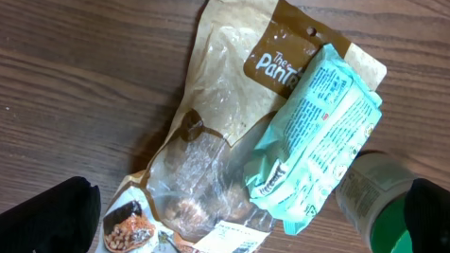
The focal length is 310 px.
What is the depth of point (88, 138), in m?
0.232
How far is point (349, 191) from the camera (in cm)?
24.9
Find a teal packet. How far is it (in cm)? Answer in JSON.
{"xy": [312, 141], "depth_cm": 21.4}
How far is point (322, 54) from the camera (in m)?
0.220
